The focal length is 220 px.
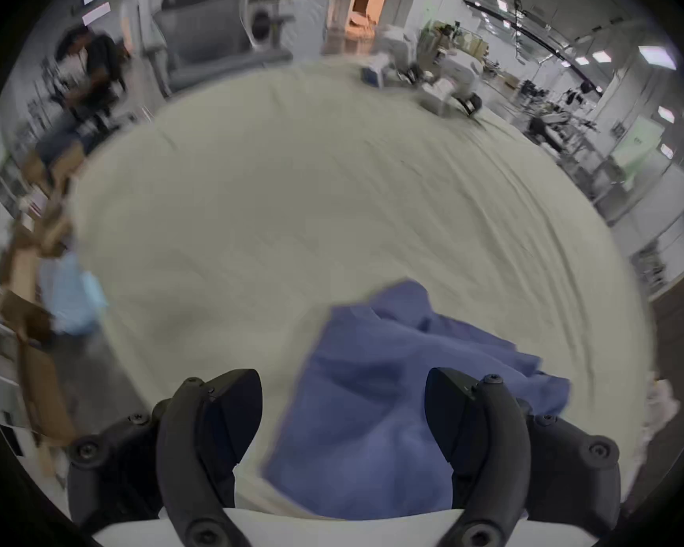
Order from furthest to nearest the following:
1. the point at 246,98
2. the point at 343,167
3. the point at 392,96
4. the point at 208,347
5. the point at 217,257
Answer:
the point at 392,96
the point at 246,98
the point at 343,167
the point at 217,257
the point at 208,347

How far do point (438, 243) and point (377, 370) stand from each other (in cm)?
14.8

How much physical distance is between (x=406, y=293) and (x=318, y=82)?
0.523 meters

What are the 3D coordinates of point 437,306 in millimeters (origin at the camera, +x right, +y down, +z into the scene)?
(89, 31, 196)

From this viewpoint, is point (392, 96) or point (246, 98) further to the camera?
point (392, 96)

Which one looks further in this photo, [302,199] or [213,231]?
[302,199]

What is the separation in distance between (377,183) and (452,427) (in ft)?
0.833

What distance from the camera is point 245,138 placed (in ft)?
0.878

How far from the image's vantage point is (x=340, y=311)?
0.180m

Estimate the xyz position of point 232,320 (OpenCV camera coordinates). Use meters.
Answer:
(-0.091, 0.039, 0.168)

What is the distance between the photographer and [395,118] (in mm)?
348

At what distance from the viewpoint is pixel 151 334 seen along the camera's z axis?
0.149 meters

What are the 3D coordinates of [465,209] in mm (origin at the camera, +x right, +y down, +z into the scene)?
(165, -85, 260)

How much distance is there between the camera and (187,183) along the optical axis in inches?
8.78

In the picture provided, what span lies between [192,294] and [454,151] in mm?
439

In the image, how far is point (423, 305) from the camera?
0.188 m

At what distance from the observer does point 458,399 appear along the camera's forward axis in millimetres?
72

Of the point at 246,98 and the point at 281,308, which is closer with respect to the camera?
the point at 281,308

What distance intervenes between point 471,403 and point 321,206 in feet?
0.705

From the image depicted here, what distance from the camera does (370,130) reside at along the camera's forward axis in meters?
0.312

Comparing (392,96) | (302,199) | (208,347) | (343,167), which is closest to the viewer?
(208,347)

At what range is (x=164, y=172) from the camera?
22.8 centimetres

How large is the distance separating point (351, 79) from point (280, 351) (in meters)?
0.622
